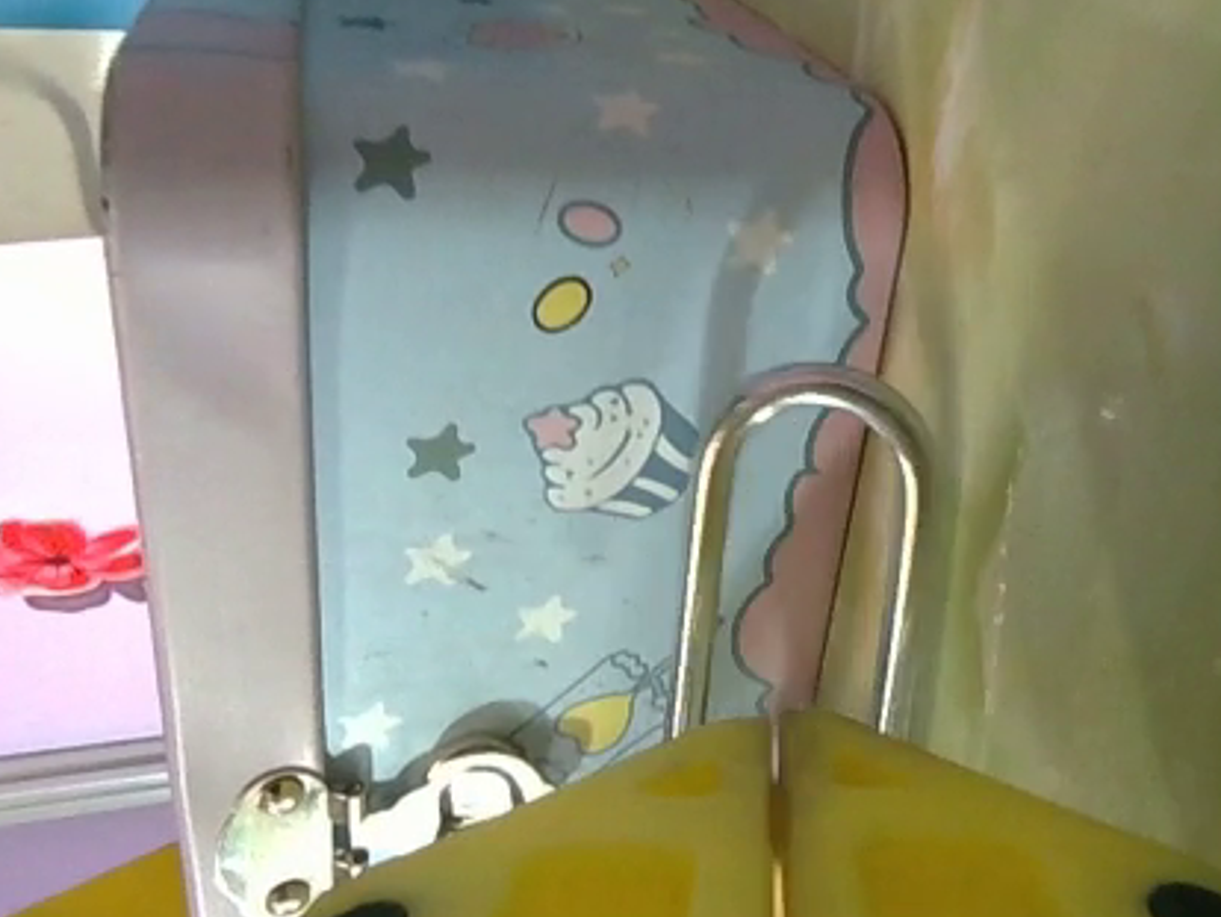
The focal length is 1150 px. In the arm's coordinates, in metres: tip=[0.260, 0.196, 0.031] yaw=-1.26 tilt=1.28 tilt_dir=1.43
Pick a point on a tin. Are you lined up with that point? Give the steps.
Tin: at (511, 352)
Where the gripper would land if it went straight down: (1036, 735)
Error right in the image ≈ -0.024 m
Error up in the image ≈ 0.035 m
Image right, in the arm's axes = (cos(yaw), sin(yaw)) = (cos(-1.26), sin(-1.26)) = (0.306, -0.952)
Image up, in the arm's axes = (-sin(yaw), cos(yaw)) = (0.952, 0.306)
Move = error right · image right + error up · image up = -0.024 · (0.306, -0.952) + 0.035 · (0.952, 0.306) = (0.026, 0.034) m
Target = tip + move = (0.260, 0.196) + (0.026, 0.034) = (0.286, 0.230) m
Length of the move = √(0.026² + 0.034²) = 0.043 m
Lined up (within 0.02 m)? 0.043 ≥ 0.02, so no
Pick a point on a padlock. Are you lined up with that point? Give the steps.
Padlock: at (700, 594)
Where the gripper would land if it went straight down: (1036, 735)
Error right in the image ≈ -0.025 m
Error up in the image ≈ 0.010 m
Image right, in the arm's axes = (cos(yaw), sin(yaw)) = (cos(-1.26), sin(-1.26)) = (0.306, -0.952)
Image up, in the arm's axes = (-sin(yaw), cos(yaw)) = (0.952, 0.306)
Move = error right · image right + error up · image up = -0.025 · (0.306, -0.952) + 0.010 · (0.952, 0.306) = (0.002, 0.027) m
Target = tip + move = (0.260, 0.196) + (0.002, 0.027) = (0.262, 0.223) m
Length of the move = √(0.002² + 0.027²) = 0.027 m
Lined up (within 0.02 m)? 0.027 ≥ 0.02, so no
